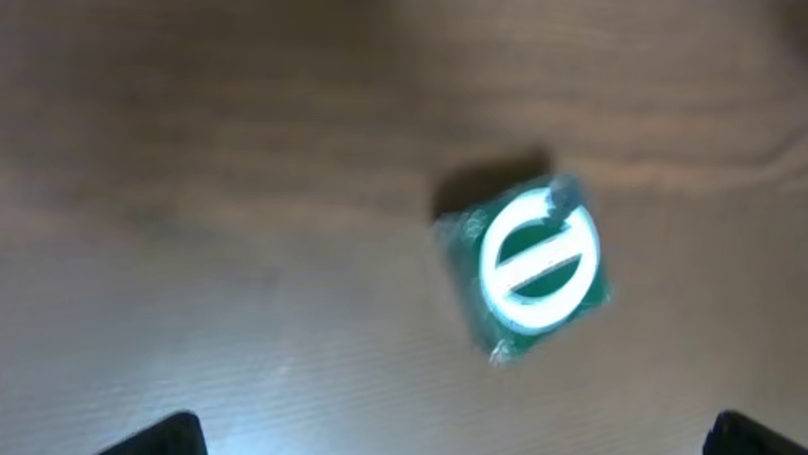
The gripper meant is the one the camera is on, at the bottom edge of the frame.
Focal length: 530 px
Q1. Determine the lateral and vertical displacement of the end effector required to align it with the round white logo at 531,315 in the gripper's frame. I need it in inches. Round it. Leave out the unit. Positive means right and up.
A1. 1, -2

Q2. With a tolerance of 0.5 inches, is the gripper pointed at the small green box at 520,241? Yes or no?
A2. no

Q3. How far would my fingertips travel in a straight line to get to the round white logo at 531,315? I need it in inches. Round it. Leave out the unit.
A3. 5

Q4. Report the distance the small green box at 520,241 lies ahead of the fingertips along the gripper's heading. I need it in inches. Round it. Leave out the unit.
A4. 5

